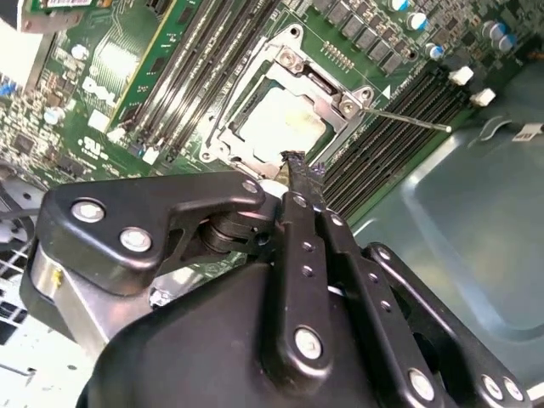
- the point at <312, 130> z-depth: 209 millimeters
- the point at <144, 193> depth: 85 millimeters
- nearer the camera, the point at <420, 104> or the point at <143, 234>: the point at <143, 234>
